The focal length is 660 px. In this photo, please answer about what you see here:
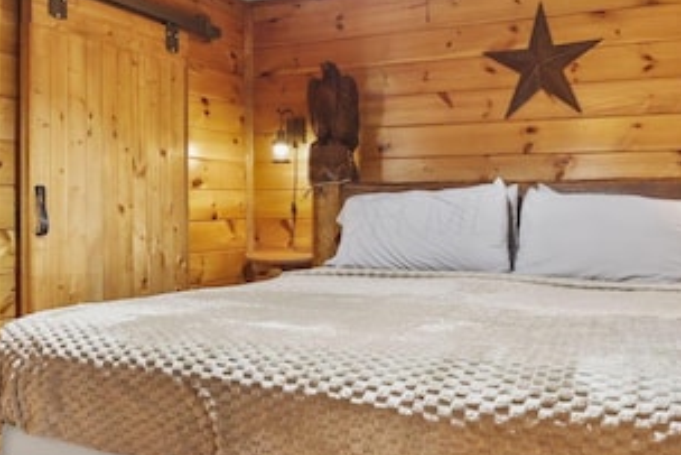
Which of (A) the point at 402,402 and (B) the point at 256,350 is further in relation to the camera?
(B) the point at 256,350

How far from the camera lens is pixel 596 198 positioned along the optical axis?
2394mm

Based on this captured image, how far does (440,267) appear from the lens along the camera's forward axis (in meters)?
2.48

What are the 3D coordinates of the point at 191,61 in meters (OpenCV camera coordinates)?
(-0.75, -0.85, 3.45)

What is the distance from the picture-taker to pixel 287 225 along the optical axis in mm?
3796

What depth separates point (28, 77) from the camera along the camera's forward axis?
260cm

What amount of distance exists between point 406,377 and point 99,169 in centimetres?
225

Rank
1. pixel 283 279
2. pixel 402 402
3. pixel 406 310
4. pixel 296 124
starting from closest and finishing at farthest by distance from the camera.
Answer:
1. pixel 402 402
2. pixel 406 310
3. pixel 283 279
4. pixel 296 124

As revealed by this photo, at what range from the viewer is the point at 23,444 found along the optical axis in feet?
4.45

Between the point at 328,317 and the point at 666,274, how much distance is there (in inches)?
49.4

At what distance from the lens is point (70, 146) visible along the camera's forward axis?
2.77 meters

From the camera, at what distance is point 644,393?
0.87 metres

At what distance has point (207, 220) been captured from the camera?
3586mm

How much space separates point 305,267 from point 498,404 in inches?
91.8

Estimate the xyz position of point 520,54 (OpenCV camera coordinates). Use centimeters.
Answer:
(87, -83, 311)

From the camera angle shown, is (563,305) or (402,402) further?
(563,305)

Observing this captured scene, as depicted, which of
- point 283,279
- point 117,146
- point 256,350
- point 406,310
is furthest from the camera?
point 117,146

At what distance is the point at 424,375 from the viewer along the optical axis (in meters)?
1.01

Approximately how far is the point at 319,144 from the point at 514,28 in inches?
43.0

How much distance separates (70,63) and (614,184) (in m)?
2.30

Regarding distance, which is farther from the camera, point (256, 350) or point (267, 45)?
point (267, 45)

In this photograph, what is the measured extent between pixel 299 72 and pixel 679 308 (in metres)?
2.57

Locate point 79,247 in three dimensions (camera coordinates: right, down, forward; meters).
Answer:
(-1.05, 0.08, 2.80)
